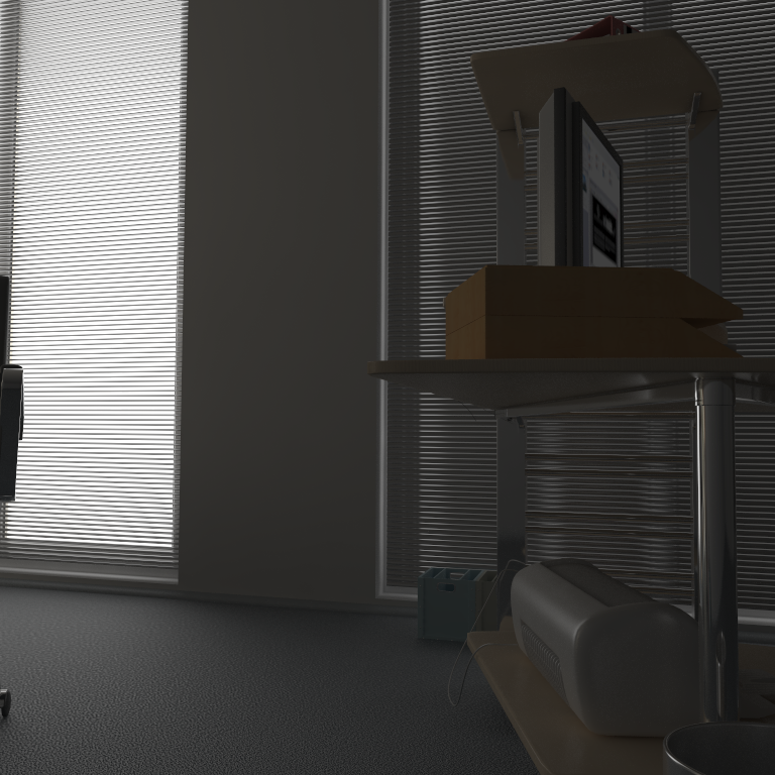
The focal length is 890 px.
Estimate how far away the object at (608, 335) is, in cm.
116.5
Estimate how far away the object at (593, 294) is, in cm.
116.8
